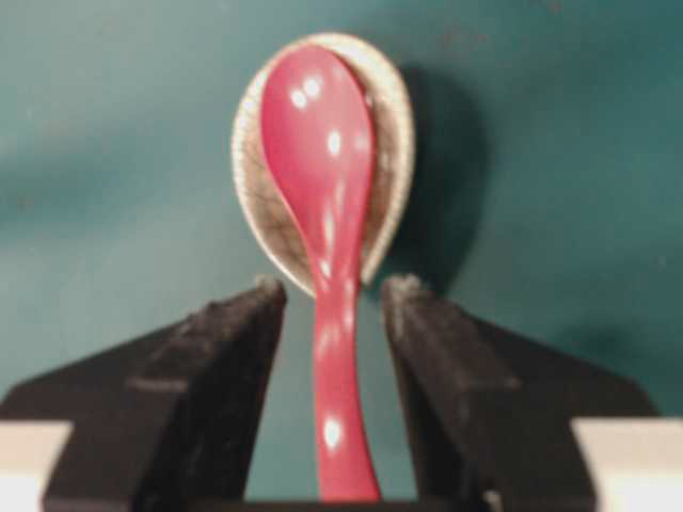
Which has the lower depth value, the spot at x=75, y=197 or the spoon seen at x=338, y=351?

The spoon seen at x=338, y=351.

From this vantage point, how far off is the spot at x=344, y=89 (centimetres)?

22.1cm.

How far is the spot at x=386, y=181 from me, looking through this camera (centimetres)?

21.2cm.

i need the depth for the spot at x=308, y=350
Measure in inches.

9.3in.

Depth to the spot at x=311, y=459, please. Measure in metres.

0.228m.

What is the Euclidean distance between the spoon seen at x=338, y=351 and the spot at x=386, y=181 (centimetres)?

5.6cm.

